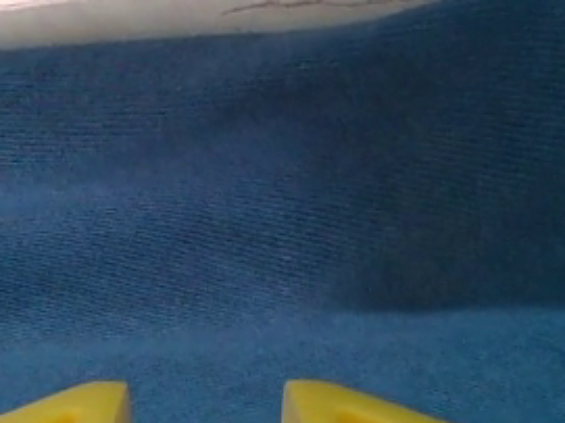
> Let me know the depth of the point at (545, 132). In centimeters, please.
It's about 9.6 cm away.
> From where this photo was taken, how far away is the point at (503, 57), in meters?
I'd estimate 0.093 m.
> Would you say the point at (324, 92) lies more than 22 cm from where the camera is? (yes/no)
no
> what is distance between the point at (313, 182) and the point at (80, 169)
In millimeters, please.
I'd say 34 mm.
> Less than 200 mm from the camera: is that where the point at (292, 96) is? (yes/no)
yes
